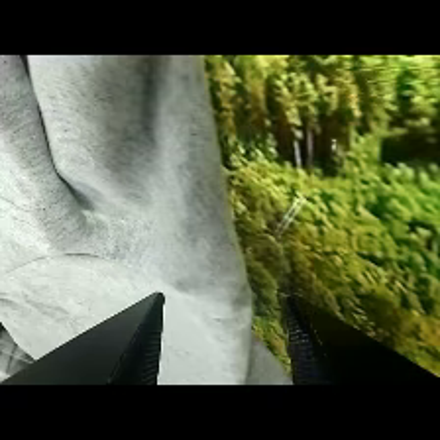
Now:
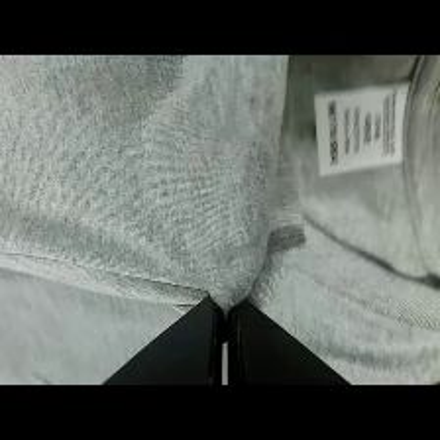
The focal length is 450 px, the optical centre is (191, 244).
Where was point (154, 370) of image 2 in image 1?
on the gripper
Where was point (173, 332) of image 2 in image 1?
on the gripper
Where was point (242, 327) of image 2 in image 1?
on the gripper
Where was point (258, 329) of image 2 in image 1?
on the gripper
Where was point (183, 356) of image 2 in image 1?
on the gripper
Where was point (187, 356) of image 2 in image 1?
on the gripper
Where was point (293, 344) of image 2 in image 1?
on the gripper
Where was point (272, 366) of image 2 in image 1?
on the gripper
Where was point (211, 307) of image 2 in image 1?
on the gripper
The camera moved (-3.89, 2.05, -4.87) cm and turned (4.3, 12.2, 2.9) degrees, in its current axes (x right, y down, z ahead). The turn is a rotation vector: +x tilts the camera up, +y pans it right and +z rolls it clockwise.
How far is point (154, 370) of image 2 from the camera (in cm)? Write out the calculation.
Match in image 1: it moves with the camera, so can't triangulate
Estimated depth ~ 10.9 cm
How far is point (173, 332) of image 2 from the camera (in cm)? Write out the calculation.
Match in image 1: it moves with the camera, so can't triangulate
Estimated depth ~ 13.4 cm
